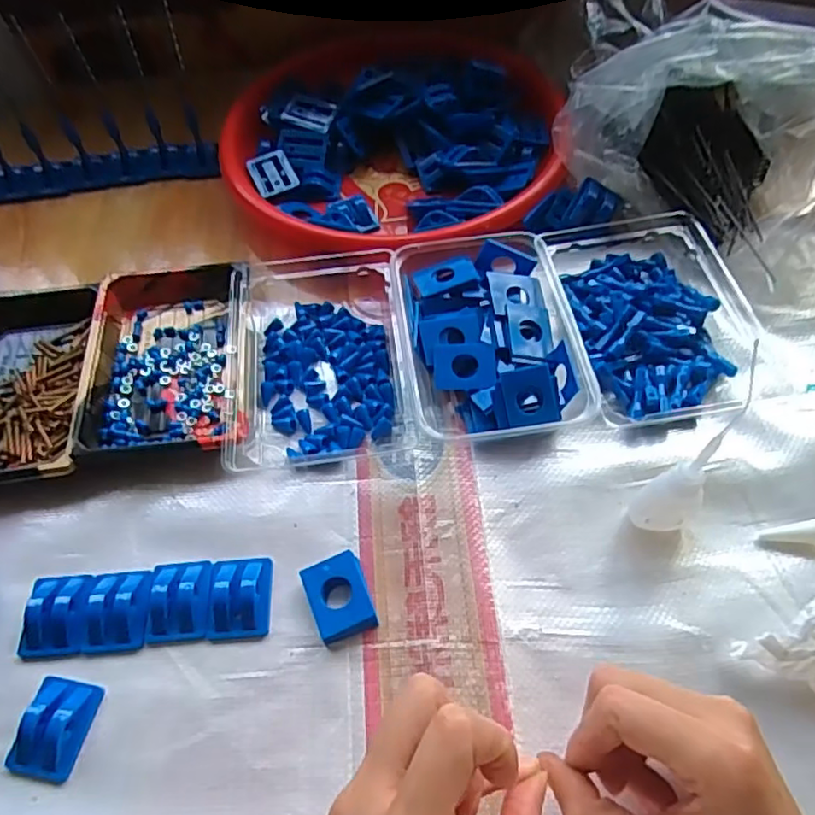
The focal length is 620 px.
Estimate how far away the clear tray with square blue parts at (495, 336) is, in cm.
42.6
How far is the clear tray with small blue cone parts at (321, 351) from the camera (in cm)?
43.4
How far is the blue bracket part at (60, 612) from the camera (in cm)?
34.9
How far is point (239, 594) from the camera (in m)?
0.346
